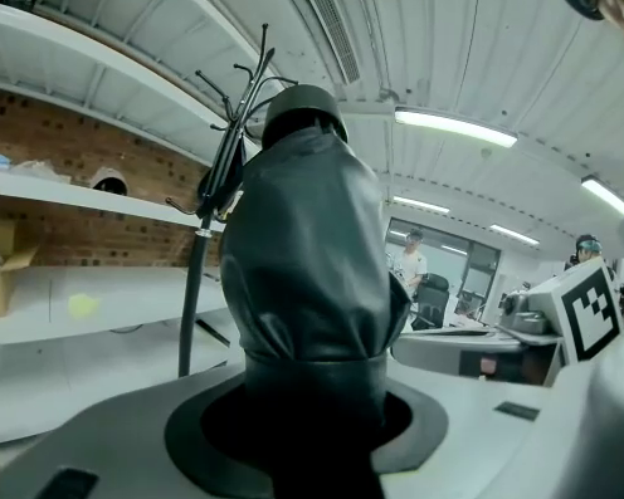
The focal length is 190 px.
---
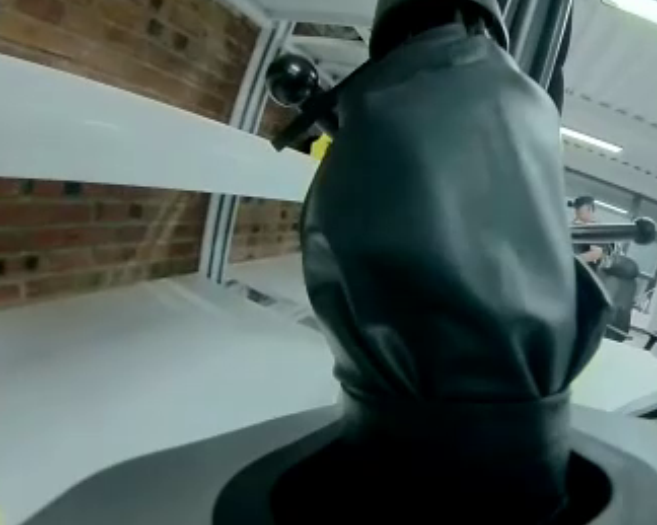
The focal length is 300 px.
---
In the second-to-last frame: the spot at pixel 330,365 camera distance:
5.9cm
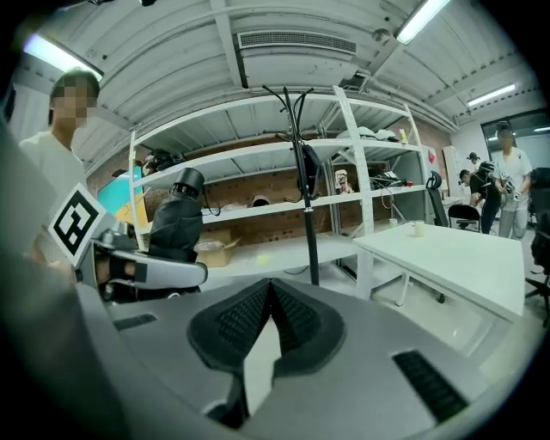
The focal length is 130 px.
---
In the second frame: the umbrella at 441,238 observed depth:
6.2cm
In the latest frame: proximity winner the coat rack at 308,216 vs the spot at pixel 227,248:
the coat rack at 308,216
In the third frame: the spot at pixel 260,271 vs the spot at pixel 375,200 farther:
the spot at pixel 375,200
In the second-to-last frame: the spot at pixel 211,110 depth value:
93.0cm
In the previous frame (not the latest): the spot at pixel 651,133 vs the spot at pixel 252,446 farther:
the spot at pixel 651,133
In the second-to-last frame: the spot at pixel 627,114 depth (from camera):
221.2cm
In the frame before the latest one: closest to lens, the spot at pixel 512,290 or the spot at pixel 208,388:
the spot at pixel 512,290
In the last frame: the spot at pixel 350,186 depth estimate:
108.0cm
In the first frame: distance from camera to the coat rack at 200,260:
57.1cm
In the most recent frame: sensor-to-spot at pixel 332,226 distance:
151.7cm
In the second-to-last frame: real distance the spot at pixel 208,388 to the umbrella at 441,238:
62.1cm
